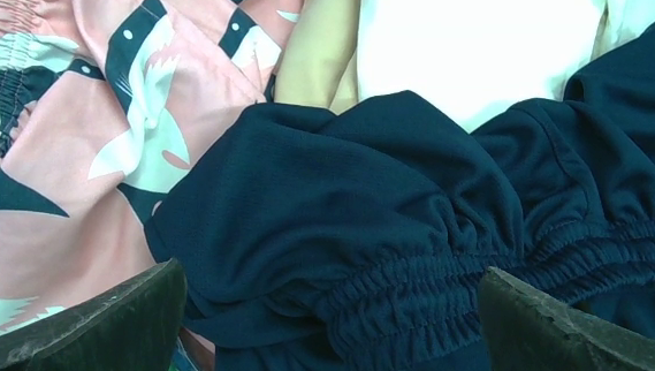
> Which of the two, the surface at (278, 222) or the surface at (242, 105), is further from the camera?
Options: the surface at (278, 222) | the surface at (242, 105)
the surface at (242, 105)
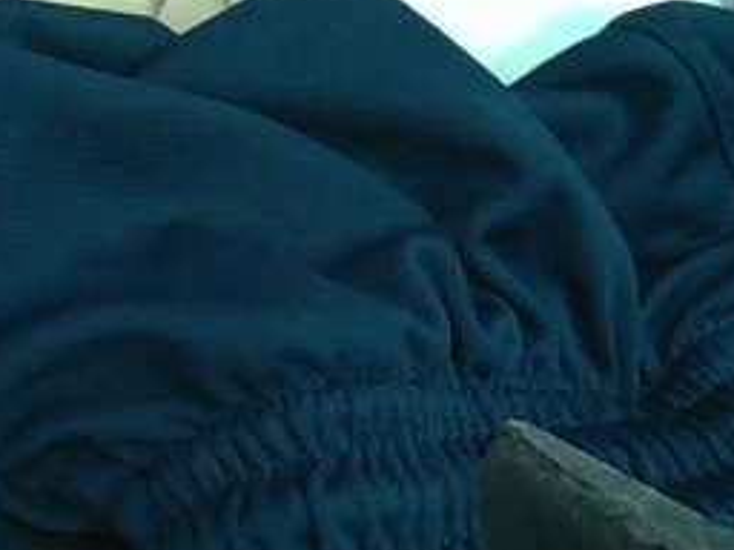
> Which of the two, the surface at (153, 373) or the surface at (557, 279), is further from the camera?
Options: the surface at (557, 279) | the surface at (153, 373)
the surface at (557, 279)
